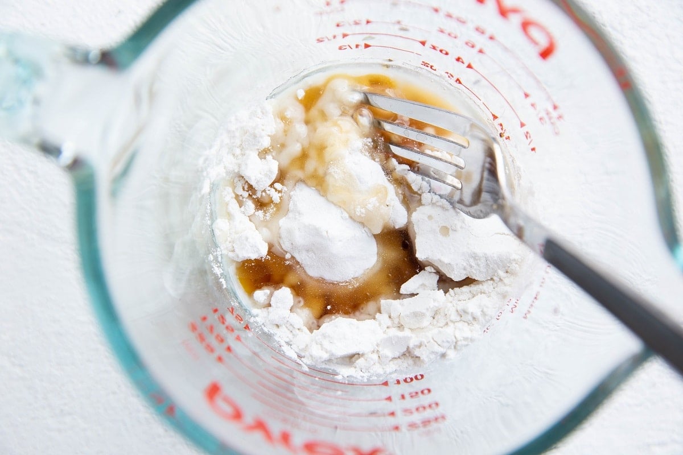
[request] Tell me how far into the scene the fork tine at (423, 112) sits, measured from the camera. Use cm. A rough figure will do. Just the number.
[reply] 18
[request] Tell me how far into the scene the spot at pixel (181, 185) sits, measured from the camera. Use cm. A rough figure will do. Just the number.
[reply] 18
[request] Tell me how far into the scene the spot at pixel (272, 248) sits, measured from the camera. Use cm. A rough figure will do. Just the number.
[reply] 19
